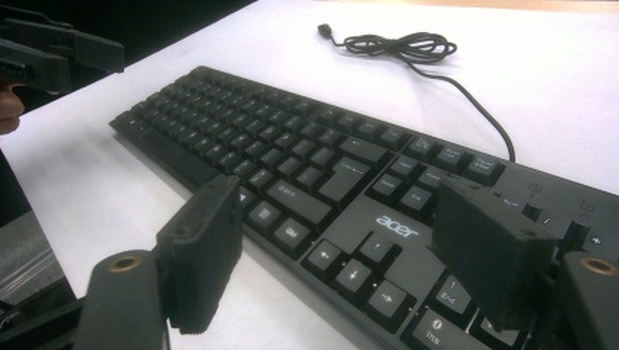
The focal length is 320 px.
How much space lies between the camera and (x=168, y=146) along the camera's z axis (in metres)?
0.27

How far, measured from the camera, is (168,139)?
28.4 cm

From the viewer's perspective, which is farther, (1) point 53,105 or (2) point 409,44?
(1) point 53,105

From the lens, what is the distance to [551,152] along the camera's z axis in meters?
0.20

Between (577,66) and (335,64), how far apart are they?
222 millimetres

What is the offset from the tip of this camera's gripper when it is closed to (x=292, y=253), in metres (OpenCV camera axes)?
(-0.018, 0.036, 0.059)

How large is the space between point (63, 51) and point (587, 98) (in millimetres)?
420

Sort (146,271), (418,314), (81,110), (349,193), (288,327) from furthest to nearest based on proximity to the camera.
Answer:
1. (81,110)
2. (349,193)
3. (288,327)
4. (418,314)
5. (146,271)

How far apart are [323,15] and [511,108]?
1.133ft

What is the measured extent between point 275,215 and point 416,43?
25.2 centimetres

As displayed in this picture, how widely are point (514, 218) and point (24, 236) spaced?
1.65 m

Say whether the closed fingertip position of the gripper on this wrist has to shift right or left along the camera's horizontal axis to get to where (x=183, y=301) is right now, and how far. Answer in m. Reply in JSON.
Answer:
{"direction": "left", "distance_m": 0.036}

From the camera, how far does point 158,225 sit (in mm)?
233

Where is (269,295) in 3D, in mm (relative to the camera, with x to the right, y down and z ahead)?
(-22, 67, 175)

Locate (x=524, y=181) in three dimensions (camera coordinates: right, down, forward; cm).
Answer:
(11.7, 0.4, 17.1)

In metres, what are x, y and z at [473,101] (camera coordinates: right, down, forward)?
(0.130, -0.058, 0.249)

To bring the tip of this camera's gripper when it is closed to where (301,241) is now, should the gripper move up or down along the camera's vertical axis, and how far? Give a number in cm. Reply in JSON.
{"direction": "down", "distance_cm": 3.0}

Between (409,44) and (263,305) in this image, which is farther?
(409,44)

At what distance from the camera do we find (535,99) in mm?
247

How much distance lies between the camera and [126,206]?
0.842 ft

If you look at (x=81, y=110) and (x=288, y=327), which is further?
(x=81, y=110)

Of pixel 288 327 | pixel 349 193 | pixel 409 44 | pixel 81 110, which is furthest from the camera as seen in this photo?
pixel 81 110

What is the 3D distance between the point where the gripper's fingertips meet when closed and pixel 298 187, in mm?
98

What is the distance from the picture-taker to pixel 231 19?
22.78 inches

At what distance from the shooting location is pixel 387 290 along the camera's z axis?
0.14 metres

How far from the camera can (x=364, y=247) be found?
0.16 m

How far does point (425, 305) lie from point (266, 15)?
1.800ft
